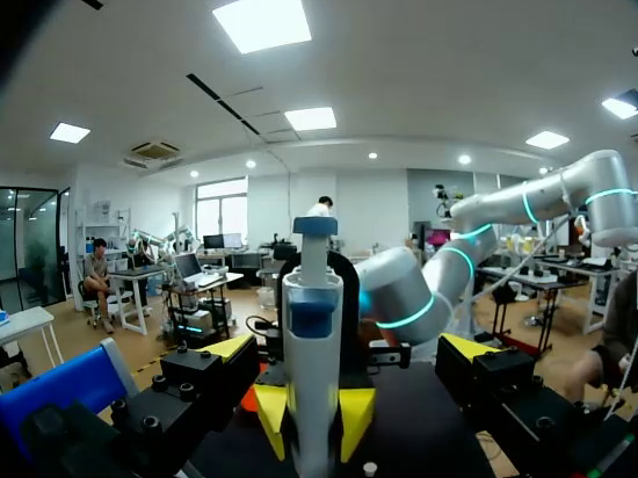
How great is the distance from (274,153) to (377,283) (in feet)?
13.833

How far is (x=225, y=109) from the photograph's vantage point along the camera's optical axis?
8.246 ft

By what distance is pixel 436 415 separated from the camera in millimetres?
386

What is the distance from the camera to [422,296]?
330 millimetres

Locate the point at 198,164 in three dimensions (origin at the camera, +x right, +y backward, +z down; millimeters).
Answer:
(-2329, -4187, -1433)

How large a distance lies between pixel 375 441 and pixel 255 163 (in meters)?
4.880

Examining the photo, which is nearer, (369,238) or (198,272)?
(198,272)

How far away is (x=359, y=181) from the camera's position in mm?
5260

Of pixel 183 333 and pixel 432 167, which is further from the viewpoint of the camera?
pixel 432 167

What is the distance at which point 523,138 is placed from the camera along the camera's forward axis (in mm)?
2702

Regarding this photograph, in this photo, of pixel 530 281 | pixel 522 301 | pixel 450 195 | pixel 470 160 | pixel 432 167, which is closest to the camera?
pixel 530 281

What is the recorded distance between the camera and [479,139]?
321.3cm

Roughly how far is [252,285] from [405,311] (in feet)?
17.106

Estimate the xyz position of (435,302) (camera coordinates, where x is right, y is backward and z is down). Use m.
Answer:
(0.174, -0.332, 0.095)

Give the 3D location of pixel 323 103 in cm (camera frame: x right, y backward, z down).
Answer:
(1.2, -261.3, -160.3)

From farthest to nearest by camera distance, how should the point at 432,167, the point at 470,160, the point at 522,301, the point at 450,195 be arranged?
the point at 432,167 → the point at 470,160 → the point at 522,301 → the point at 450,195

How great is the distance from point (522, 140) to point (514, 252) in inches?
76.59

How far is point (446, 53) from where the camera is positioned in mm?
1445

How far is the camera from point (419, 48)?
1.454 meters

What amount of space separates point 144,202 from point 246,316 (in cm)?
350.1

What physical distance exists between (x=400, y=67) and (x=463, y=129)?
179.7cm

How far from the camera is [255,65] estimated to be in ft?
5.768

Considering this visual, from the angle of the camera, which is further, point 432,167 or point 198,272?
point 432,167
